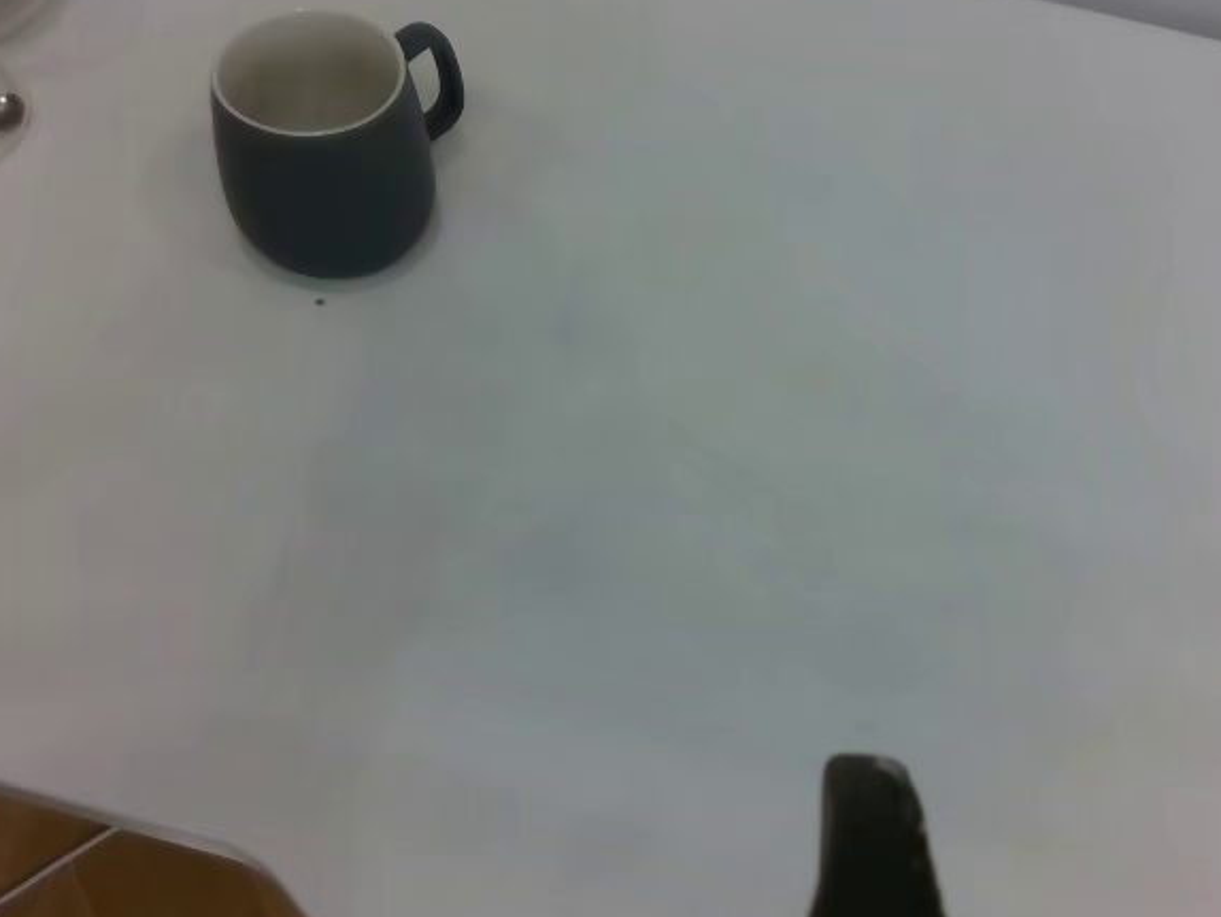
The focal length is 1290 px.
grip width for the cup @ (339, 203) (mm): 89
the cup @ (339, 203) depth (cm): 56.1
